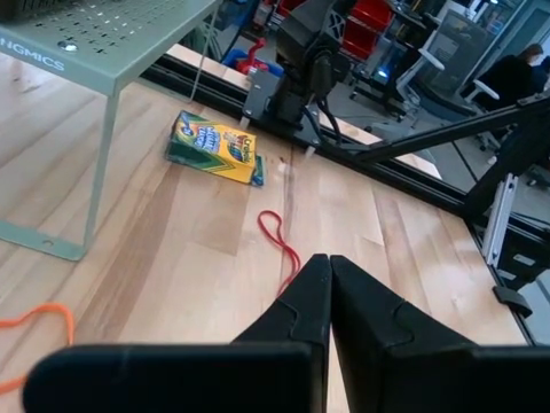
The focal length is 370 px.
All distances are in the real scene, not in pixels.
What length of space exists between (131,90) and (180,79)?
7.4 centimetres

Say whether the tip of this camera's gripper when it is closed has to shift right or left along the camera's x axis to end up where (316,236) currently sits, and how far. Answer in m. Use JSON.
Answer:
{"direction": "right", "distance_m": 0.032}

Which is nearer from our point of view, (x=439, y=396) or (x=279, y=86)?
(x=439, y=396)

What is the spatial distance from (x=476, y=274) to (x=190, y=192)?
408 millimetres

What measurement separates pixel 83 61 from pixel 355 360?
0.654 feet

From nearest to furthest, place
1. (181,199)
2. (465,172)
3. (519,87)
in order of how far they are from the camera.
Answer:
(181,199), (519,87), (465,172)

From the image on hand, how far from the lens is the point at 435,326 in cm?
6.3

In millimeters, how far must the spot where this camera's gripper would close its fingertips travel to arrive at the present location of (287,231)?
304

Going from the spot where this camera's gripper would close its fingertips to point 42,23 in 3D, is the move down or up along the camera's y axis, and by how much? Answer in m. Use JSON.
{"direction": "up", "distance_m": 0.120}

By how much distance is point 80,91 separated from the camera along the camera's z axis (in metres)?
0.449

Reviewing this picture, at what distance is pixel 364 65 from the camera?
11.942 ft

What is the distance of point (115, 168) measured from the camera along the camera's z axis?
0.376 meters

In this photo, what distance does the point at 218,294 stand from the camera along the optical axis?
0.312 m

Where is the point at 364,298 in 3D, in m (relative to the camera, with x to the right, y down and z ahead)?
(0.018, 0.019, 0.075)

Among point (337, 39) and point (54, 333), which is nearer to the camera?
point (54, 333)

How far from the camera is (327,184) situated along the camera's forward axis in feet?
1.727

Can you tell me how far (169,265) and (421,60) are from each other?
3.145 m

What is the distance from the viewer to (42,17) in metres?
0.214

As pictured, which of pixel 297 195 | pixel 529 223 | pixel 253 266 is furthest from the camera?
pixel 529 223

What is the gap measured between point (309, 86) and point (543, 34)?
418.6cm

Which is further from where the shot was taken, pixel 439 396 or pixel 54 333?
pixel 54 333

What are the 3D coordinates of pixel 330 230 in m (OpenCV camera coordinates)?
(0.068, 0.028, 0.447)

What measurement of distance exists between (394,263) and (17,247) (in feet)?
1.240

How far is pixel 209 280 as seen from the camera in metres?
0.320

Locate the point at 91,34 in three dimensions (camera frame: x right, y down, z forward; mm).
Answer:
(-108, -101, 224)

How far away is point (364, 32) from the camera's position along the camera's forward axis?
356.0cm

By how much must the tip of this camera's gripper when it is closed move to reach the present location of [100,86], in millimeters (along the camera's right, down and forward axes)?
(-109, -83, 93)
